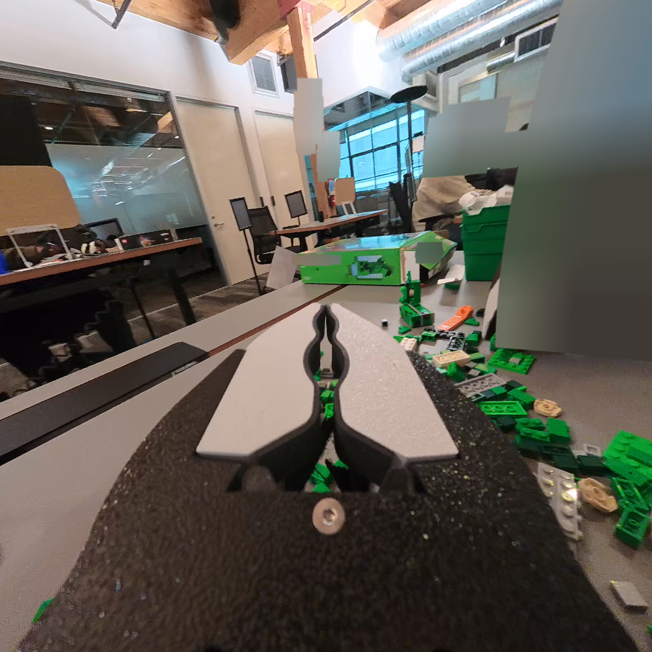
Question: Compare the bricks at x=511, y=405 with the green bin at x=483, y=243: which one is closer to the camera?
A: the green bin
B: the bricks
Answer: B

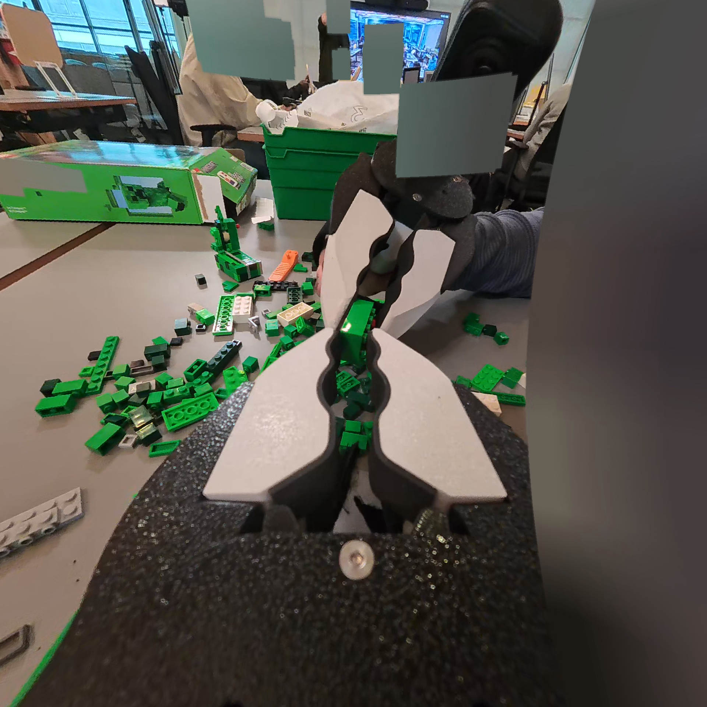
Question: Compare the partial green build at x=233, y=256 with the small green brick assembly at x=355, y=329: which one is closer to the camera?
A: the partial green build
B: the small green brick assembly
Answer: B

